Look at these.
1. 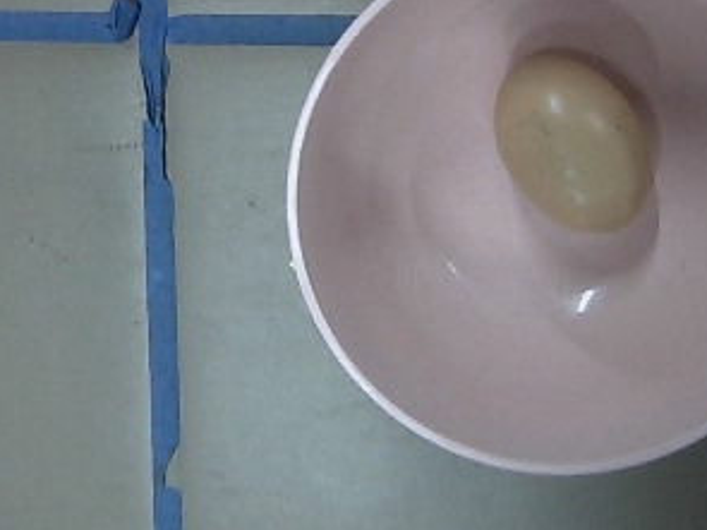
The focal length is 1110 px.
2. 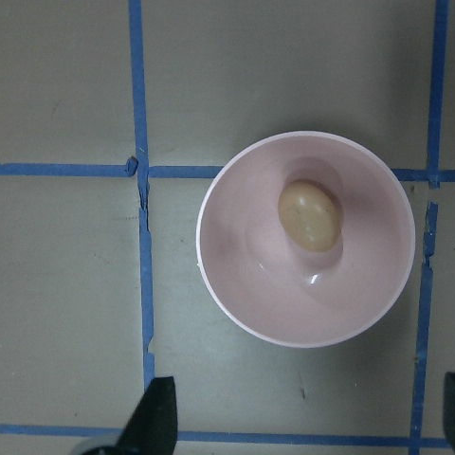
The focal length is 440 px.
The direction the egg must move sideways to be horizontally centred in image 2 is left.
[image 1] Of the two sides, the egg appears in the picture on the right.
